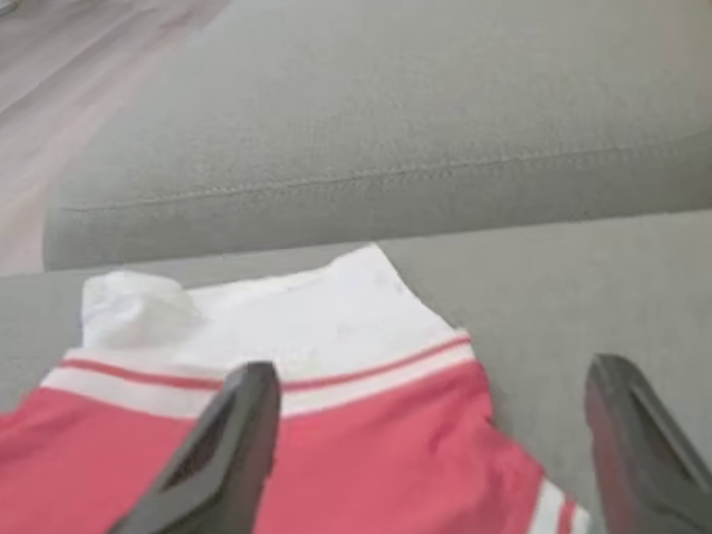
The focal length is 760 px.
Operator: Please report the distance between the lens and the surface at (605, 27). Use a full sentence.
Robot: The distance between the camera and the surface at (605, 27) comes out to 56.8 centimeters.
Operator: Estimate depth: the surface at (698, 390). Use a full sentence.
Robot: In camera coordinates, the surface at (698, 390) has a depth of 21.9 centimeters.
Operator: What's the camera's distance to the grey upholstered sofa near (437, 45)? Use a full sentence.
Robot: The estimated depth of the grey upholstered sofa near (437, 45) from the camera is 59.2 centimeters.
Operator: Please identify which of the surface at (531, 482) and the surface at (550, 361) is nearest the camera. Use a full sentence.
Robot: When the surface at (531, 482) and the surface at (550, 361) are compared by distance to the camera, the closer is the surface at (531, 482).
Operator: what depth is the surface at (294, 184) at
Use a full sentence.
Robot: The camera sees the surface at (294, 184) at a depth of 53.1 centimeters.
